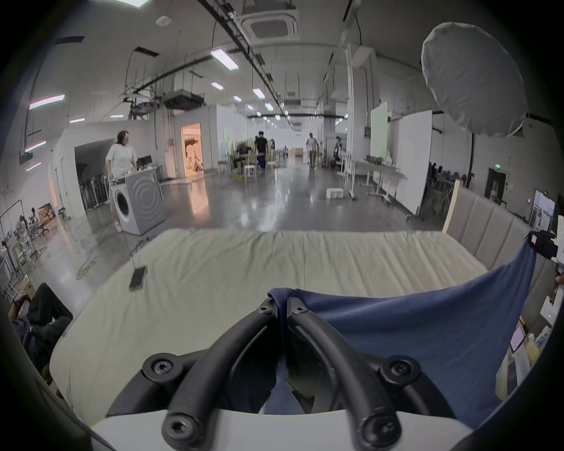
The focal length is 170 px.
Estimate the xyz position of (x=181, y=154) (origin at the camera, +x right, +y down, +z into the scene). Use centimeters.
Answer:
(-432.7, -309.6, 590.9)

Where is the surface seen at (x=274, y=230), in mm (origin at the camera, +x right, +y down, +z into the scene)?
(-88, 47, 2022)

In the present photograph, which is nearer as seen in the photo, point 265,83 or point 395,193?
point 395,193

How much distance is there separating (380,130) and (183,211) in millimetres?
4555

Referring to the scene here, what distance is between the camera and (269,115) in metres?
6.083

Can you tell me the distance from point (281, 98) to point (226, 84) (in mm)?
2495

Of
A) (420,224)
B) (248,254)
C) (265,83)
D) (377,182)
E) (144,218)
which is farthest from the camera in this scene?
(265,83)

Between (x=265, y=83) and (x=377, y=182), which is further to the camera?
(x=265, y=83)

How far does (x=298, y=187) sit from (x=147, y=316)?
3.804 m

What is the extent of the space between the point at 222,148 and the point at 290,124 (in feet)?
9.882

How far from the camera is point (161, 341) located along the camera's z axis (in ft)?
1.062

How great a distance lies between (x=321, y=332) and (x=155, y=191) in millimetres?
2698

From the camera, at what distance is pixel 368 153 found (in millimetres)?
4790

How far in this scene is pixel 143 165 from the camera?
4.731 m

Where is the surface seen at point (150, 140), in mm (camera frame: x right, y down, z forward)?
(-5514, -3601, 4953)

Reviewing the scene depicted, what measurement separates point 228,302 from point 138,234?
2.213 meters

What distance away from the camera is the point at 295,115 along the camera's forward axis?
5.979m

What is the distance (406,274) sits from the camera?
1.831ft

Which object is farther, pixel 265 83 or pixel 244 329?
pixel 265 83

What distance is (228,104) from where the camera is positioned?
594.2 centimetres

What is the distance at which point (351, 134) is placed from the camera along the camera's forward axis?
15.579 feet

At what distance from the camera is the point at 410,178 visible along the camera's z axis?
234.1cm

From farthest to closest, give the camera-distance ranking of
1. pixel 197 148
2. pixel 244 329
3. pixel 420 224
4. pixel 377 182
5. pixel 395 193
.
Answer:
pixel 197 148, pixel 377 182, pixel 395 193, pixel 420 224, pixel 244 329
